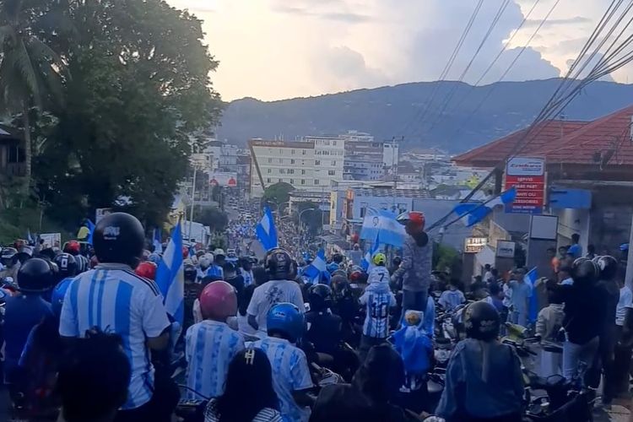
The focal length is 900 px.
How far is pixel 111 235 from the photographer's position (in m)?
4.92

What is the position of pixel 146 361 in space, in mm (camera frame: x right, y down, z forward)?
(-922, 817, 4887)

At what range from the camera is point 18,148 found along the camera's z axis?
37.6m

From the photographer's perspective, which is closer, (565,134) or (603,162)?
(603,162)

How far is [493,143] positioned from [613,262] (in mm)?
20361

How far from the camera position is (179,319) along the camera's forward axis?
7.69 metres

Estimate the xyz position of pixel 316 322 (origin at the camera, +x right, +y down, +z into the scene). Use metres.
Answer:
(0.00, 1.10, 8.85)

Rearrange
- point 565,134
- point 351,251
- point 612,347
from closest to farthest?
1. point 612,347
2. point 565,134
3. point 351,251

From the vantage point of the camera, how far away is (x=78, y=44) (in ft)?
112

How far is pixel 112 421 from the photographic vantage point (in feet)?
10.8

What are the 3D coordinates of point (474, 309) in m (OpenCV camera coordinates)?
(1.02, 0.64, 5.82)

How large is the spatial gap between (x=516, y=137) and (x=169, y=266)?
22917 millimetres

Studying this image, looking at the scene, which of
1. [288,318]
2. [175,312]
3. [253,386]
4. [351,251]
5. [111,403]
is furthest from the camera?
[351,251]

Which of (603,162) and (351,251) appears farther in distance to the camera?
(351,251)

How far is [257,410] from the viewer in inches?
188

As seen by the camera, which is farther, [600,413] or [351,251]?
[351,251]

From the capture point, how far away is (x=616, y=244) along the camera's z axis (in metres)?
21.6

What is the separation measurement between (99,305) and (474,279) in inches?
471

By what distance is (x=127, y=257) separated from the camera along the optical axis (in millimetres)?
4945

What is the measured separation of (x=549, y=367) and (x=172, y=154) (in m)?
28.0

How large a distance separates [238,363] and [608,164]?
1866 cm

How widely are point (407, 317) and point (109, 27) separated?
94.1ft

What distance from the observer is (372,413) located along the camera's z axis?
193 inches
